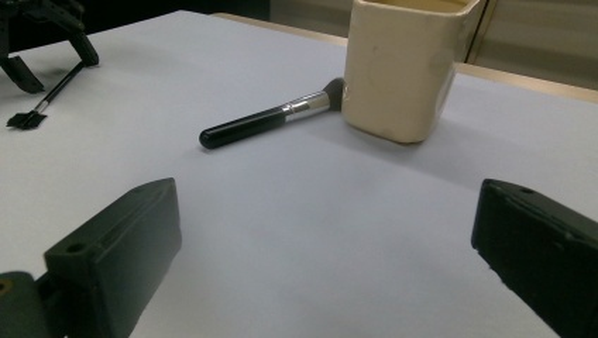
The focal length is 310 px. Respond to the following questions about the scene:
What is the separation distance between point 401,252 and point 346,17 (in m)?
1.57

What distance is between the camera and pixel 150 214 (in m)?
0.07

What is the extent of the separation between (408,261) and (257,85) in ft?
0.86

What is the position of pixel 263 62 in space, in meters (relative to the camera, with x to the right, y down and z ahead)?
(-0.048, -0.143, 0.414)

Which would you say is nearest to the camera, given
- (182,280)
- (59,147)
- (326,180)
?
(182,280)

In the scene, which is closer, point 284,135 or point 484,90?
point 284,135

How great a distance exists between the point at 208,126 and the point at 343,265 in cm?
18.8

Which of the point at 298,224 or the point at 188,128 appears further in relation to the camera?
the point at 188,128

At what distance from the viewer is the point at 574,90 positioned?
1.291ft

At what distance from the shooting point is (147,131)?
0.29m

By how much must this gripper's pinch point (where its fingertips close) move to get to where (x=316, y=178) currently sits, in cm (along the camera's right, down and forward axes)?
(0.5, 0.1, 12.5)

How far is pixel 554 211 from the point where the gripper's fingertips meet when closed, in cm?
6.6

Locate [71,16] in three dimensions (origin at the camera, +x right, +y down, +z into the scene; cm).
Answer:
(-27.7, -18.6, 37.0)

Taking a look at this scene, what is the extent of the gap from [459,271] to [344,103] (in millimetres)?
164

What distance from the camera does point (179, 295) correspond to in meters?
0.17

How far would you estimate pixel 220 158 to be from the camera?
25.7 cm

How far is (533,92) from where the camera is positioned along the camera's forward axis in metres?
0.35

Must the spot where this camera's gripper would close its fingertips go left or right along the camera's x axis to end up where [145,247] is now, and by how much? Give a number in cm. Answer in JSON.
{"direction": "left", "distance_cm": 4.3}

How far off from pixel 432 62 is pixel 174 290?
8.70 inches

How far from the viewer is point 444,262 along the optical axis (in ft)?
0.59

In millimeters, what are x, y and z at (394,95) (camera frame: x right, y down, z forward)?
(75, -58, 241)

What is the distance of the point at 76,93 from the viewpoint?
34.6cm

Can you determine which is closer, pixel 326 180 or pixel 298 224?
pixel 298 224

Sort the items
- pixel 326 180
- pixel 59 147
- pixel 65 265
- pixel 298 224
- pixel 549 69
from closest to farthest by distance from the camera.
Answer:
1. pixel 65 265
2. pixel 298 224
3. pixel 326 180
4. pixel 59 147
5. pixel 549 69

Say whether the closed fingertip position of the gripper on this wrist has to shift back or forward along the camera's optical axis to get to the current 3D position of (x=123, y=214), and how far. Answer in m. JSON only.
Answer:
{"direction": "back", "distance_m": 0.047}

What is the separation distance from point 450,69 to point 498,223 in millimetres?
182

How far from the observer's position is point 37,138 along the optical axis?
277mm
